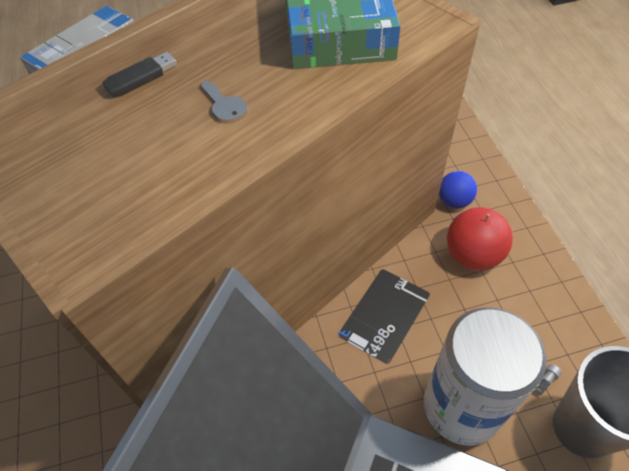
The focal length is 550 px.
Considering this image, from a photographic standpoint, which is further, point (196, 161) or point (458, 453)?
point (458, 453)

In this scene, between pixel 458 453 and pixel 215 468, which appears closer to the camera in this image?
pixel 215 468

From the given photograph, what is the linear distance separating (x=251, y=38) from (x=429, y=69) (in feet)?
0.43

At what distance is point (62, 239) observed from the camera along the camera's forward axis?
0.981 ft

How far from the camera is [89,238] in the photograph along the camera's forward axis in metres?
0.30

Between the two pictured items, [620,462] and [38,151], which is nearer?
[38,151]

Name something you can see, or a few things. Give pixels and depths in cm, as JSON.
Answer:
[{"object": "bolt", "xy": [548, 378], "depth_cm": 46.5}, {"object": "card", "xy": [384, 315], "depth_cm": 51.4}, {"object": "key", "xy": [225, 104], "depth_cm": 35.3}, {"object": "ball", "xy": [457, 189], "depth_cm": 55.6}]

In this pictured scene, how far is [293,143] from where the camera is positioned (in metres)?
0.34

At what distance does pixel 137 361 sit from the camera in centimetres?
34.6

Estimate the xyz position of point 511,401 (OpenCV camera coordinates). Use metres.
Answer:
(0.127, 0.108, 0.353)

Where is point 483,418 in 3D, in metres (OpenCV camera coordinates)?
(0.119, 0.129, 0.383)

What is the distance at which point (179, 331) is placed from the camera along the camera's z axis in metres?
0.36

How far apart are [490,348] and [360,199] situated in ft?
0.49

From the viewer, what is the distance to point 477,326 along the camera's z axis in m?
0.37

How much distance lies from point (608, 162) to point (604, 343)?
1.37 m

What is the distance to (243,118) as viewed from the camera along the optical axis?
0.35 m

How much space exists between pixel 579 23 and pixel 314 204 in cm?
211.2

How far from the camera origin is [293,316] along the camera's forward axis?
1.586 ft
